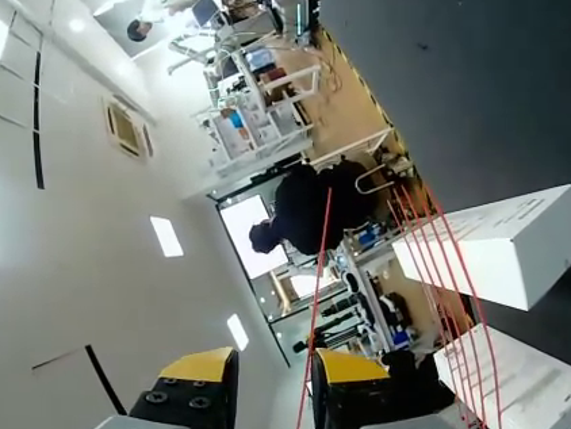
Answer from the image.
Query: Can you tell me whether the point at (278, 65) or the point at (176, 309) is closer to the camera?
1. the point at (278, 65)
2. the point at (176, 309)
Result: 2. the point at (176, 309)
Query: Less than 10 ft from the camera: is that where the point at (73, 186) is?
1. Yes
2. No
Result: 1. Yes
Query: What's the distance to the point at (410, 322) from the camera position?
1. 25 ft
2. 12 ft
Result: 2. 12 ft
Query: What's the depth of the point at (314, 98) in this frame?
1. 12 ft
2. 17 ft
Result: 1. 12 ft
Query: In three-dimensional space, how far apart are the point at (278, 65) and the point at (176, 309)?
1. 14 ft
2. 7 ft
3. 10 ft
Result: 1. 14 ft
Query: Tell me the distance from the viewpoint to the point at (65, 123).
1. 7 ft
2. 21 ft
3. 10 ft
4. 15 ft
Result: 1. 7 ft
